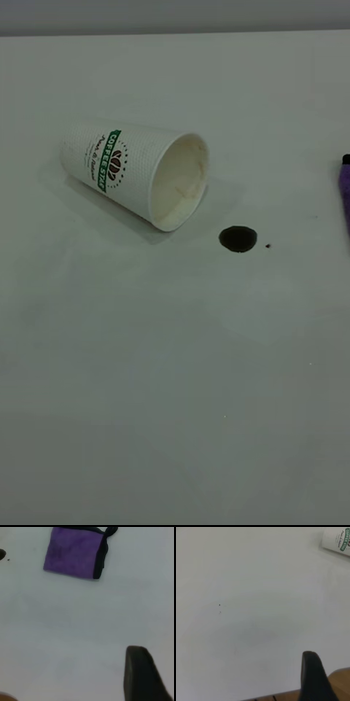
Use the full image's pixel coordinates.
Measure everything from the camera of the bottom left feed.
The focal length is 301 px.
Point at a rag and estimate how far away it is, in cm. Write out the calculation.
Location: (75, 551)
Endpoints: (49, 540), (107, 552)
Size in the image = √((107 − 49)² + (552 − 540)²) = 59 px
Actual size ≈ 11.7 cm
Depth = focal length × actual size ÷ size in the image = 301 × 11.7 ÷ 59 = 59.7 cm
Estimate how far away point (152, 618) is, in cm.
51.1
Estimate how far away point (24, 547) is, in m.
0.605
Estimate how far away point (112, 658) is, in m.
0.478
